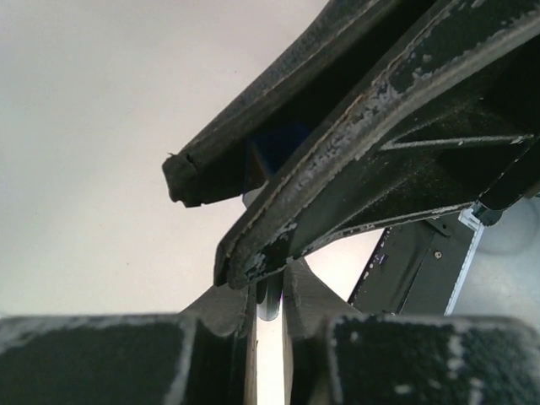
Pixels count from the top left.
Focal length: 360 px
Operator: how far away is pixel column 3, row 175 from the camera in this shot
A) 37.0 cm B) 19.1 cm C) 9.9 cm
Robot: A
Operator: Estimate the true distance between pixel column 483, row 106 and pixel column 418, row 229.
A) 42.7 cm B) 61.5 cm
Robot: A
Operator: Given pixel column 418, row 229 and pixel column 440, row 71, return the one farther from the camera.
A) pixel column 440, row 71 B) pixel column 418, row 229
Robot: B
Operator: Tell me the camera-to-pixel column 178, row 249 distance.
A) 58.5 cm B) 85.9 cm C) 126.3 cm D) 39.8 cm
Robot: D
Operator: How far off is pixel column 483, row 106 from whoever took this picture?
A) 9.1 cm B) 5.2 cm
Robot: A
